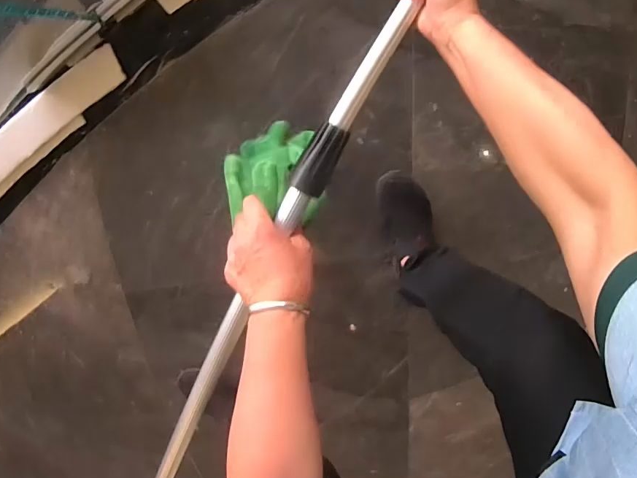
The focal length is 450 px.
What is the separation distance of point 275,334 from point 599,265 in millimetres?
274

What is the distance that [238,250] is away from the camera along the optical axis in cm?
44.1

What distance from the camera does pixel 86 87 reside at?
2.159 feet

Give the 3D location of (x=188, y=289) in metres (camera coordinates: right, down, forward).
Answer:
(-0.267, 0.105, 0.884)

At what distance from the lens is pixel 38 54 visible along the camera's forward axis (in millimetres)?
601

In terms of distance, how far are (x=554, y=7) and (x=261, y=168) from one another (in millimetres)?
725

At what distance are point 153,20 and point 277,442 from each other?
640 millimetres

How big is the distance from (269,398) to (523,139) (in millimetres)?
302

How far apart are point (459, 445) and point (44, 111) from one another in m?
1.405

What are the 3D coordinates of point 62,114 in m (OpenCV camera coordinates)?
(-0.456, -0.200, 0.668)

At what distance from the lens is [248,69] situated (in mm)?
717

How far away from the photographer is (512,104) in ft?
1.068

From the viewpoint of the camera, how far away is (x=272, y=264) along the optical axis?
423 mm

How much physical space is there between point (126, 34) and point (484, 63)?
0.582m

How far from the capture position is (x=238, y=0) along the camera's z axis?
2.147 ft

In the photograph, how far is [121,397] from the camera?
0.954 metres

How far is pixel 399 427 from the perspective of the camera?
117.6 centimetres

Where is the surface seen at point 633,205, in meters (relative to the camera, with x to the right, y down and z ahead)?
(0.212, -0.019, 0.250)
